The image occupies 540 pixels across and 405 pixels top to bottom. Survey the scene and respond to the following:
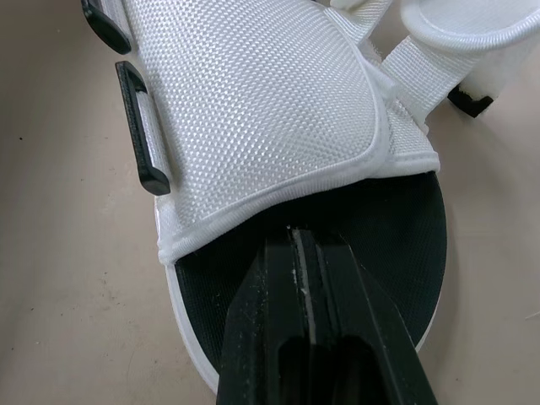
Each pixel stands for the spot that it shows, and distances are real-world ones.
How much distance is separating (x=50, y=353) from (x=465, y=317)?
0.418 ft

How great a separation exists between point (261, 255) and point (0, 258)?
0.09 meters

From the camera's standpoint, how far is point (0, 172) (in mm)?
124

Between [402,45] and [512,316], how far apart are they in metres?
0.10

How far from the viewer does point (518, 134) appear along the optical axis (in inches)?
5.99

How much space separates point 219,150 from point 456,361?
0.09 meters

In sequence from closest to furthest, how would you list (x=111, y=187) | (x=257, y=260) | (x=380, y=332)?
(x=380, y=332) < (x=257, y=260) < (x=111, y=187)

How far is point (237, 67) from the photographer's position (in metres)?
0.09

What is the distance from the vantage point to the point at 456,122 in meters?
0.15

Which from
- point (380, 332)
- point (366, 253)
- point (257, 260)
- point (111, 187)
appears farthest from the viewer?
point (111, 187)

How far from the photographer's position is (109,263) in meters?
0.11

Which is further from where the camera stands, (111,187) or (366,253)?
(111,187)

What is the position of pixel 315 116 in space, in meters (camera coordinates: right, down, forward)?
(0.011, -0.022, 0.086)

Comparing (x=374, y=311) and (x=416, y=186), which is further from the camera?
(x=416, y=186)

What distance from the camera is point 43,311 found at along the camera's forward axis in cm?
10.0

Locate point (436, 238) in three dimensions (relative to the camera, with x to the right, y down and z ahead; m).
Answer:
(0.054, 0.011, 0.108)

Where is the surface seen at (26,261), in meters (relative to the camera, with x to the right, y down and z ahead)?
(-0.081, 0.019, 0.107)

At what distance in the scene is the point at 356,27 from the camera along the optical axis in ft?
0.39

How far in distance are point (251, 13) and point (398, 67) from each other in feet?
0.17

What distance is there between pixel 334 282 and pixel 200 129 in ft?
0.16

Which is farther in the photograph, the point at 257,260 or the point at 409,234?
the point at 409,234

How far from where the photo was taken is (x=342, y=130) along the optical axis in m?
0.09

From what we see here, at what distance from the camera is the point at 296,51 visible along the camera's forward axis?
0.09m
